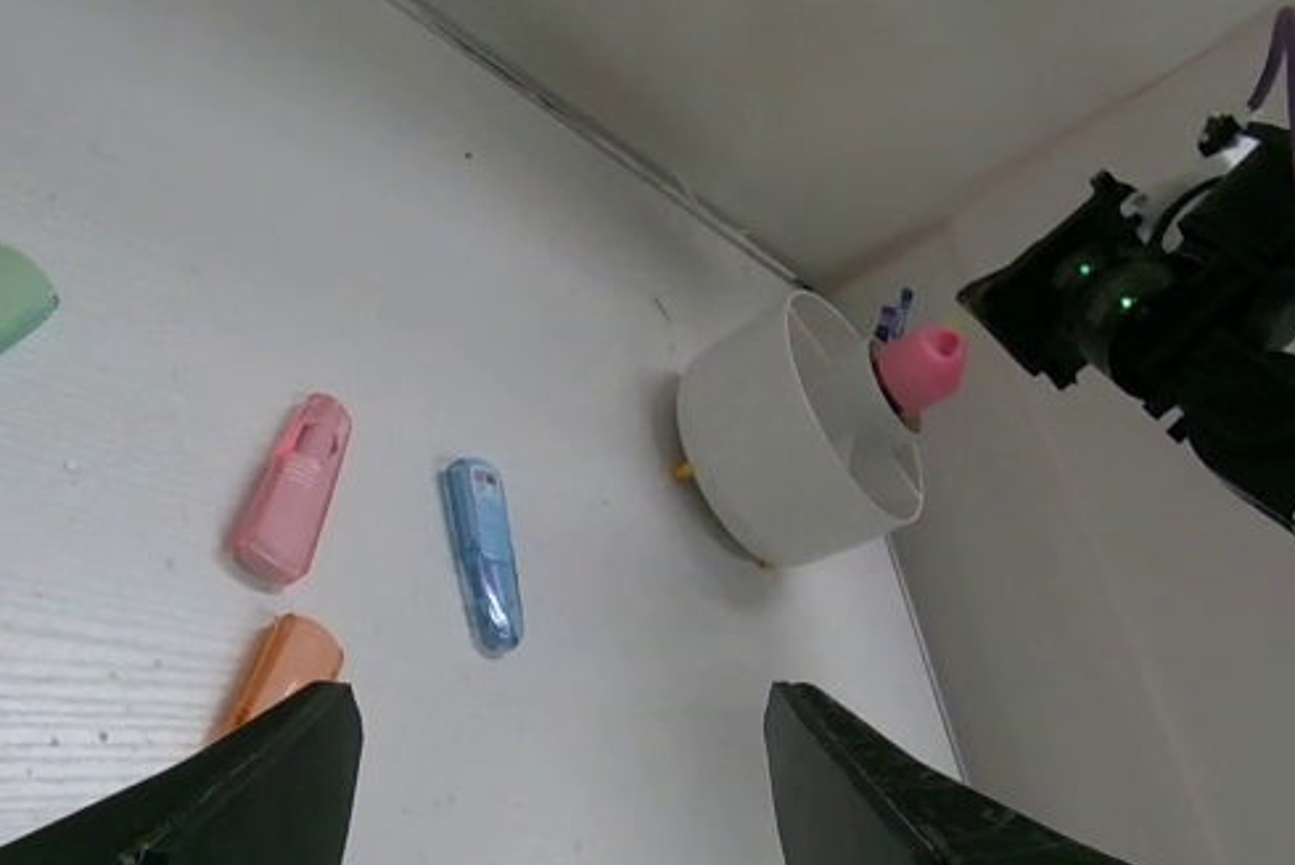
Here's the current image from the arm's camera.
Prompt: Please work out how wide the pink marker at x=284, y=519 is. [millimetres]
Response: 24 mm

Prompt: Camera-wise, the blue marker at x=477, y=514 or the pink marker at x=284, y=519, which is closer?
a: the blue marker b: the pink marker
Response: b

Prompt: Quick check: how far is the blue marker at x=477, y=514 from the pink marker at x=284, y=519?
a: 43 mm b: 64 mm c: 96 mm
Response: c

